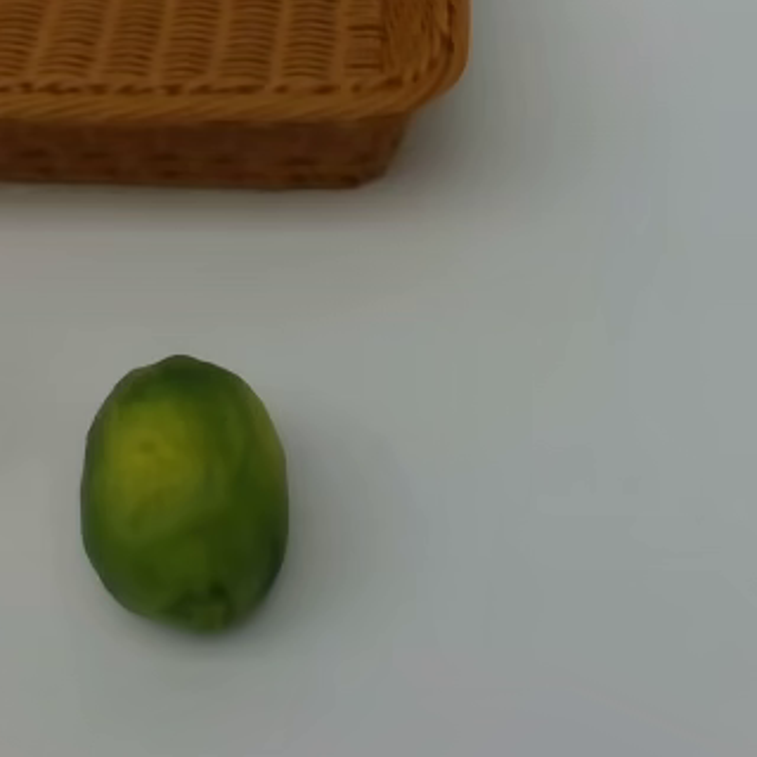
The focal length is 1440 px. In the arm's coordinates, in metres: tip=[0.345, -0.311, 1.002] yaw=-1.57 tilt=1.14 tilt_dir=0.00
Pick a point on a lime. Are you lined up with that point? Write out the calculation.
Lime: pixel (185, 488)
Where the gripper would land, going straight down: below the image
Error right in the image ≈ -0.057 m
Error up in the image ≈ 0.168 m
Image right, in the arm's axes = (cos(yaw), sin(yaw)) = (cos(-1.57), sin(-1.57)) = (0.001, -1.000)
Image up, in the arm's axes = (-sin(yaw), cos(yaw)) = (1.000, 0.001)
Move = error right × image right + error up × image up = -0.057 × (0.001, -1.000) + 0.168 × (1.000, 0.001) = (0.168, 0.057) m
New position = tip + move = (0.345, -0.311) + (0.168, 0.057) = (0.513, -0.254) m
Length of the move = √(0.168² + 0.057²) = 0.177 m
Lined up (within 0.02 m)? 0.177 ≥ 0.02, so no
